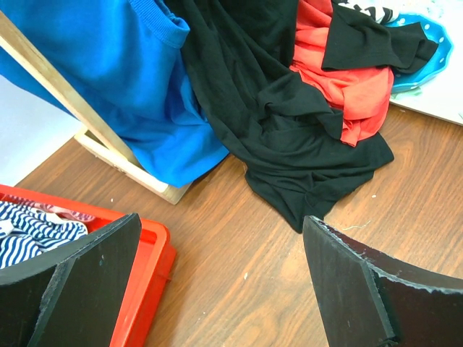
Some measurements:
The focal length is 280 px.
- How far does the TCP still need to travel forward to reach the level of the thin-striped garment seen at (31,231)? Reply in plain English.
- Roughly 0.150 m ahead of the tips.
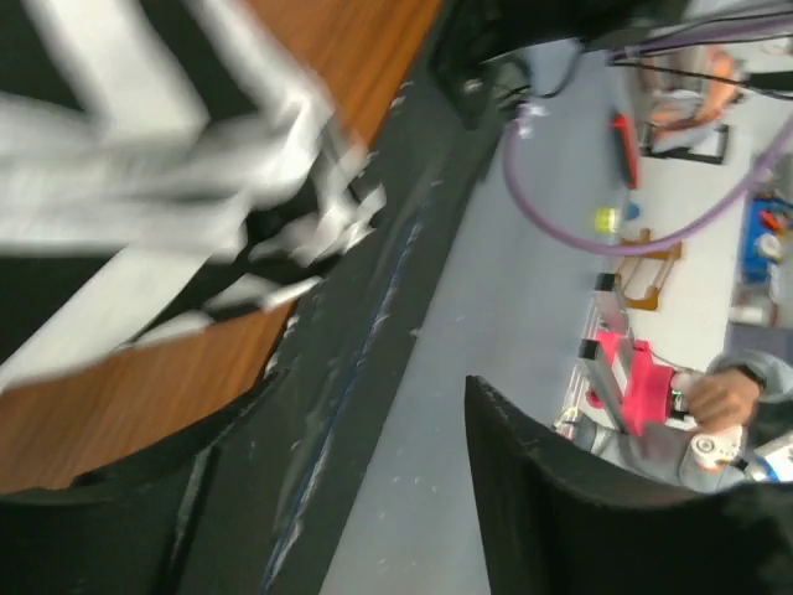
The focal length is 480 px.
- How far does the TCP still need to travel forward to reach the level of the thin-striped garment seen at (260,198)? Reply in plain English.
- Roughly 0.032 m ahead of the tips.
